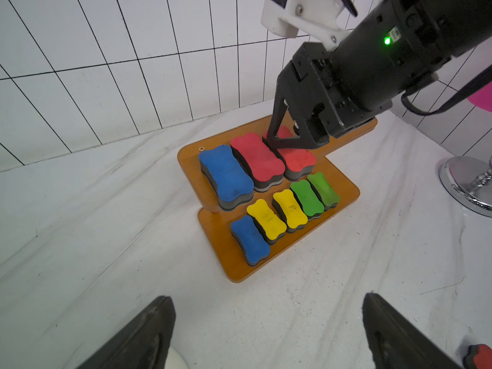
How far would the fingers have to move in a straight line to touch the blue eraser at (255, 246) (centimetres)? Number only.
21.2
Tell me the sideways distance I'd have to cover to line up with the red eraser at (263, 165). Give it in centimetres. Number only. Positive means right.
0.1
how far away is the red eraser at (263, 165) from the camera in this shot
Give it in centimetres. Number only.
21.8
